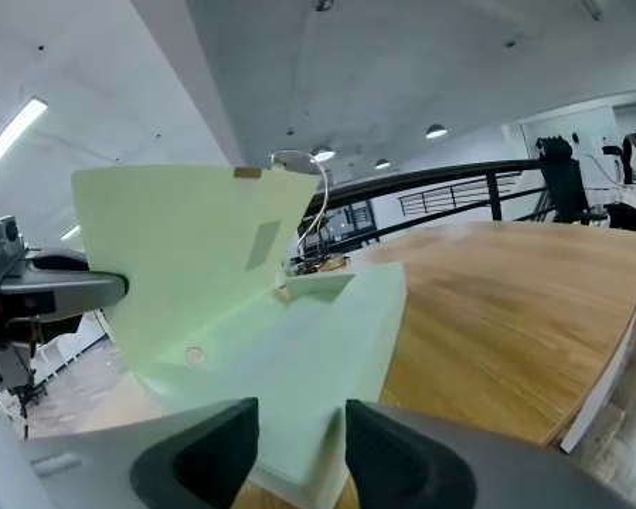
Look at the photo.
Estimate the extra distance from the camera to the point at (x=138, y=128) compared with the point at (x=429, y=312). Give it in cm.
about 257.9 cm
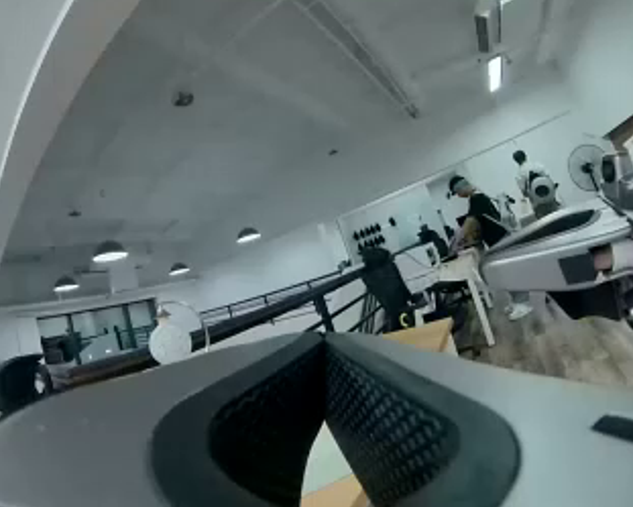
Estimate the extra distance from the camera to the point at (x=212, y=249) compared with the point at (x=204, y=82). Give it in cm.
about 405.5 cm
